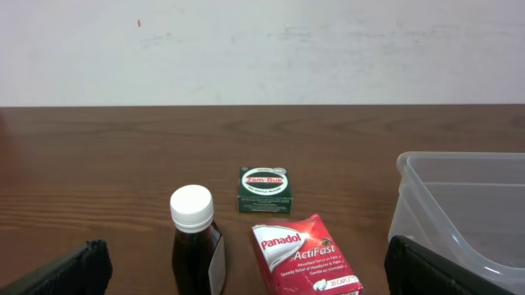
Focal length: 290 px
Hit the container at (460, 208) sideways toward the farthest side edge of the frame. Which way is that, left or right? left
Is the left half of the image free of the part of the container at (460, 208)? yes
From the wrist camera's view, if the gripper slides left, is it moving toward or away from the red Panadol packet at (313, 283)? away from
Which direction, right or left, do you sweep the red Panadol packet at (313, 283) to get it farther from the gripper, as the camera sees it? right
